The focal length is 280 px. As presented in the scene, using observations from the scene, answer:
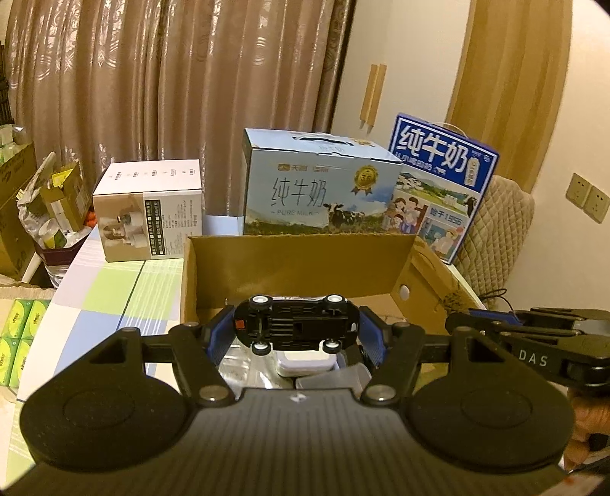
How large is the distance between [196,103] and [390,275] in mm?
1168

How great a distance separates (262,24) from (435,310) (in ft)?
4.189

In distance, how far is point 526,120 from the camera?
0.575m

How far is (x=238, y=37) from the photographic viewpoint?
3.374ft

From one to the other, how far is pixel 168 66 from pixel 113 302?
1.097 m

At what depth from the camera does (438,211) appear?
1.788 feet

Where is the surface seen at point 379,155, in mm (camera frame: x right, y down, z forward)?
(146, -154, 479)

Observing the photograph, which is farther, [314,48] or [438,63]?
[314,48]

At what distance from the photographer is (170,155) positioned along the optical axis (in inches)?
48.59

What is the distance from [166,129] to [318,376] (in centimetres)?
126.0

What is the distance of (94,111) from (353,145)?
51.02 inches

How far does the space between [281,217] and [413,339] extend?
402 millimetres

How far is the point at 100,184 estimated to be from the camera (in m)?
0.372

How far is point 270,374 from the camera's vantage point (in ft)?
0.869

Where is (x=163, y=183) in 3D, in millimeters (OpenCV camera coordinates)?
(-210, -91, 404)

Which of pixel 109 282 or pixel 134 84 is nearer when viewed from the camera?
pixel 109 282

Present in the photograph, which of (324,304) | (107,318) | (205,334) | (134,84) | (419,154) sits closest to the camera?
(205,334)

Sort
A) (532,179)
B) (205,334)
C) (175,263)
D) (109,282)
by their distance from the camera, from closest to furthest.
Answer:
1. (205,334)
2. (109,282)
3. (175,263)
4. (532,179)

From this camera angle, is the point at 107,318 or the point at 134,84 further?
the point at 134,84

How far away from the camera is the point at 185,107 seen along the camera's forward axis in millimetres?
1158

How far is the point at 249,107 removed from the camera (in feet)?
4.017

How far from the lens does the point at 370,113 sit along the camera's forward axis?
2.879 feet

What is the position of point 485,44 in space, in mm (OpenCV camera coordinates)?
(442, -466, 438)
